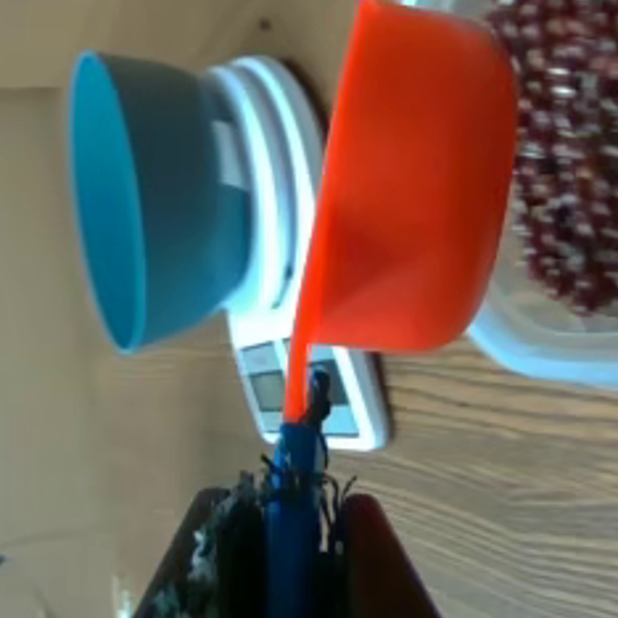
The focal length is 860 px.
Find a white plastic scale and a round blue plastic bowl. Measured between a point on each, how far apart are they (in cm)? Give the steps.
White plastic scale: pixel (273, 138), depth ≈ 42.9 cm
Round blue plastic bowl: pixel (159, 191), depth ≈ 40.6 cm
Difference across the image ≈ 5.9 cm
Depth difference = 42.9 - 40.6 = 2.3 cm
Distance = √(difference across the image² + depth difference²) = √(5.9² + 2.3²) = 6.3 cm
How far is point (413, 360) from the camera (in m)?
0.392
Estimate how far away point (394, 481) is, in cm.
42.1
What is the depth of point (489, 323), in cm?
21.5
